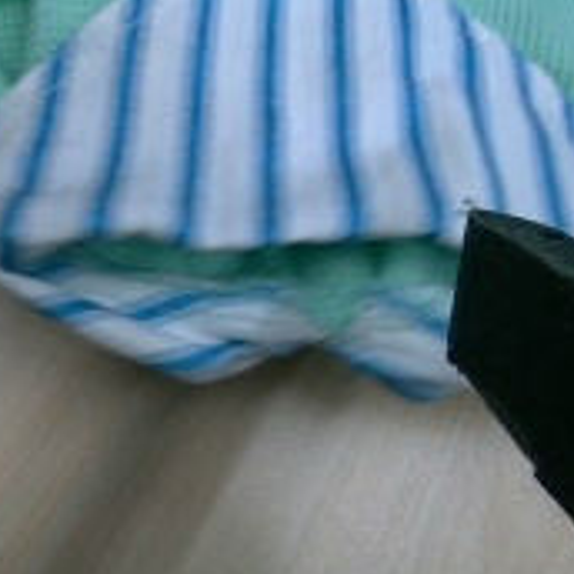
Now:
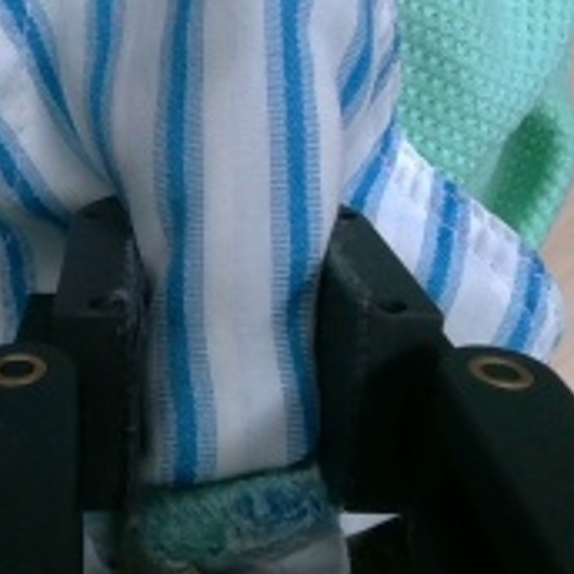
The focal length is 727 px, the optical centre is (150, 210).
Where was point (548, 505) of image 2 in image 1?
on the gripper
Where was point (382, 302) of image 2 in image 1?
on the gripper
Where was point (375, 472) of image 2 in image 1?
on the gripper
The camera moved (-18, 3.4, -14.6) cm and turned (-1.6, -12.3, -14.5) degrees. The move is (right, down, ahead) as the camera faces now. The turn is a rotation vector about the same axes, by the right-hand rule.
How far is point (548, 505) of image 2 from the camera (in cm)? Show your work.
Match in image 1: it moves with the camera, so can't triangulate
Depth by eye ≈ 5.2 cm
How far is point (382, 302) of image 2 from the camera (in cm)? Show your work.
Match in image 1: it moves with the camera, so can't triangulate
Depth by eye ≈ 7.4 cm
